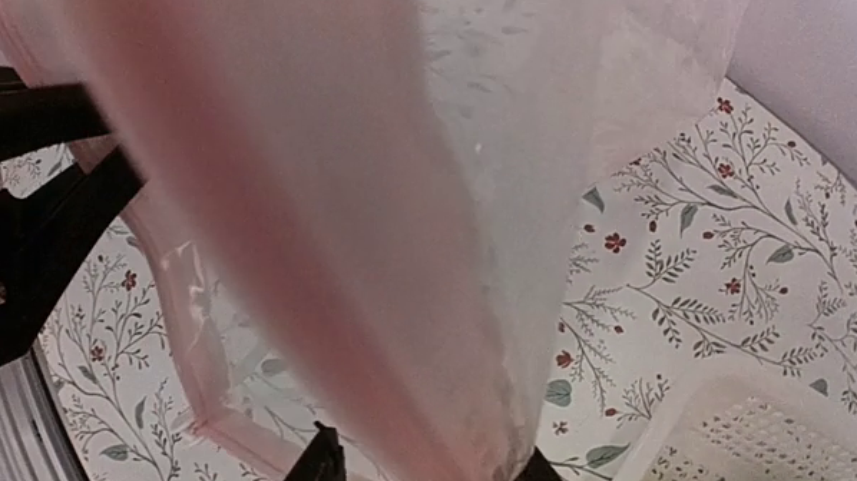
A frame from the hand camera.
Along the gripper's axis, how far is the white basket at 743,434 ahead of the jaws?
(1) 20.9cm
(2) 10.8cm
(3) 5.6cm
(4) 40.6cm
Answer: (2)
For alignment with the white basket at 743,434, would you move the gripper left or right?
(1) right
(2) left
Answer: (1)
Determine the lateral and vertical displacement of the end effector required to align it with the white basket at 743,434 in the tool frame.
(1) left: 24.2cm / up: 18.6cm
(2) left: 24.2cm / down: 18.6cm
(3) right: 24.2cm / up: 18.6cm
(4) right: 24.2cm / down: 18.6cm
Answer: (4)
